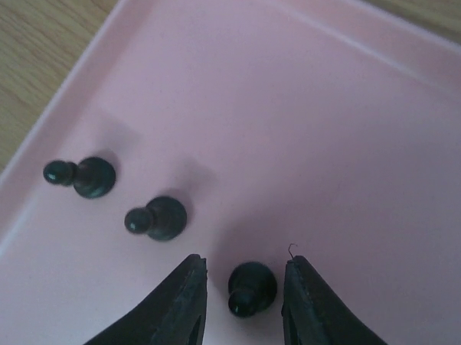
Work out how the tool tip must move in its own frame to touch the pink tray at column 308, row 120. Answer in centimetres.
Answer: Right 2.0 cm, up 4.2 cm, forward 2.8 cm.
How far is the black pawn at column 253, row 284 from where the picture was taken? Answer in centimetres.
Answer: 8.9 cm.
